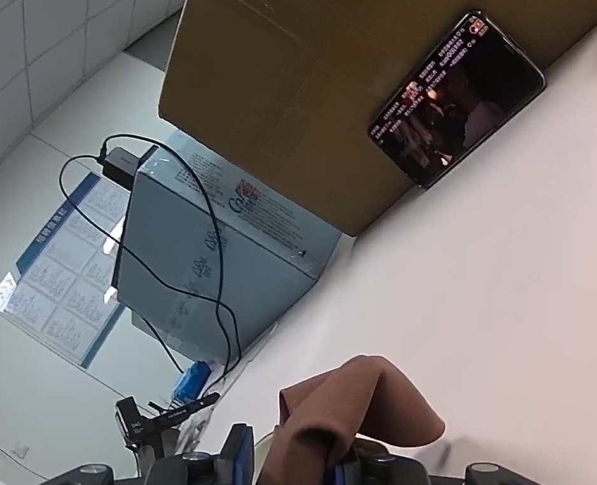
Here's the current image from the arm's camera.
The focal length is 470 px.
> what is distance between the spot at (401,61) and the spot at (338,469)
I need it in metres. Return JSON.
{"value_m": 0.36}
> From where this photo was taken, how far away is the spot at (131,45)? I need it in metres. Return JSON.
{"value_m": 3.76}
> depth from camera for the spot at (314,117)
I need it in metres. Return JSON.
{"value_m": 0.47}
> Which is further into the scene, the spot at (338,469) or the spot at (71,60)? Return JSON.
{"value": "spot at (71,60)"}
